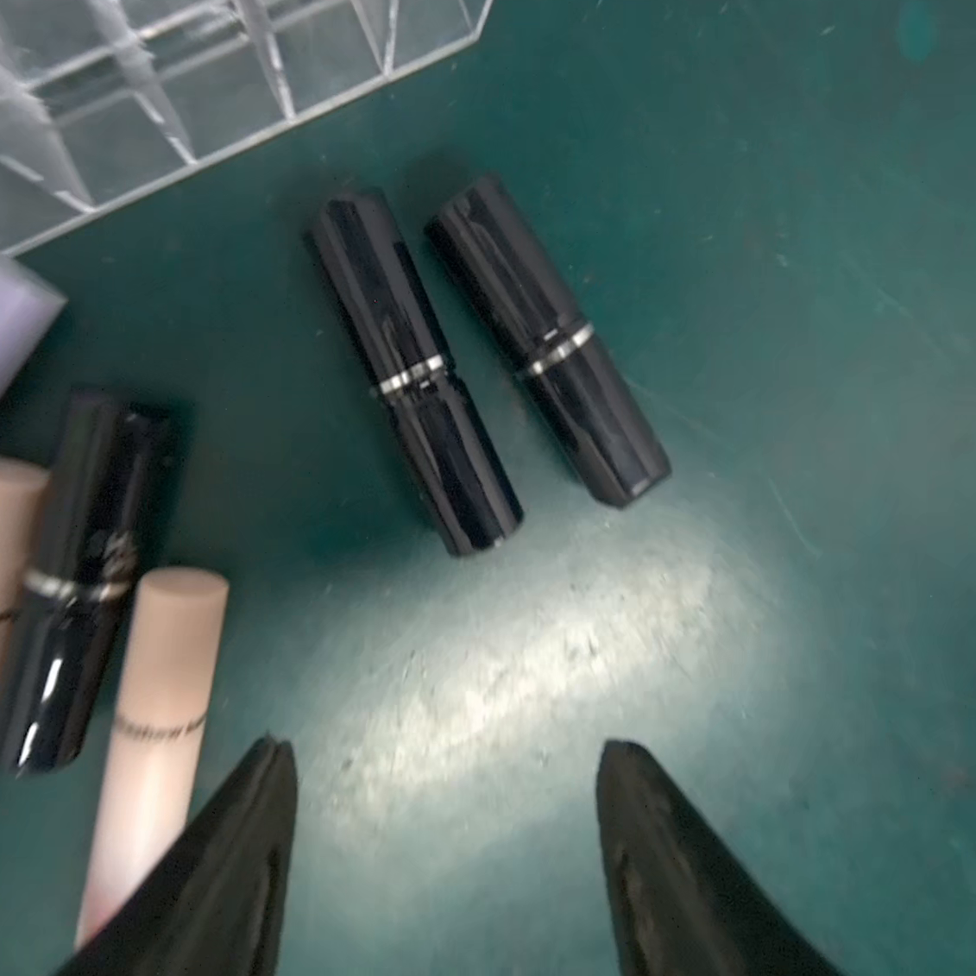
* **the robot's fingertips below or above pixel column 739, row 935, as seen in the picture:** above
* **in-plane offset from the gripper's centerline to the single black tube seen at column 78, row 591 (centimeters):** 7.6 to the left and 0.9 up
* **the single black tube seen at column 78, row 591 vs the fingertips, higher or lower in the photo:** higher
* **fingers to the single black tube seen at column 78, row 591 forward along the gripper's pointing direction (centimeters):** 3.2
